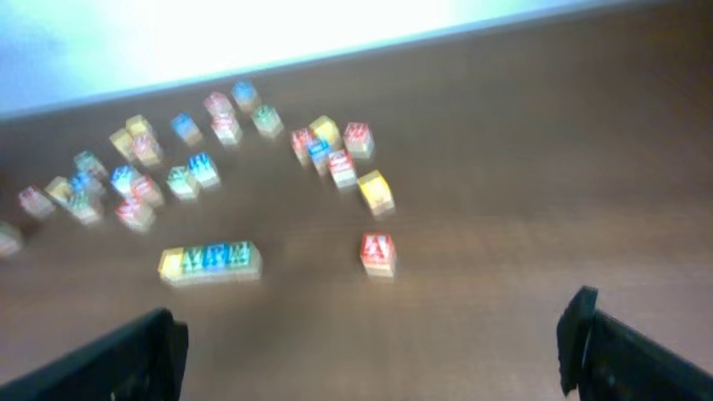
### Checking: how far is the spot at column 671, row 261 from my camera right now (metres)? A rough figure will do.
I'd estimate 0.36 metres.

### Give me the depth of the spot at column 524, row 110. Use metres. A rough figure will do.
Depth: 0.52 metres.

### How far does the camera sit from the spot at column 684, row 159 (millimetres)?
Somewhere near 421 millimetres.

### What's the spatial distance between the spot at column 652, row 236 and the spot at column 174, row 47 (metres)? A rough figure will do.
Roughly 0.82 metres in a straight line.

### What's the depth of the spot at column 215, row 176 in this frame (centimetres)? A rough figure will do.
56 centimetres or so.

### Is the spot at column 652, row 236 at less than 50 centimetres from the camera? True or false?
True

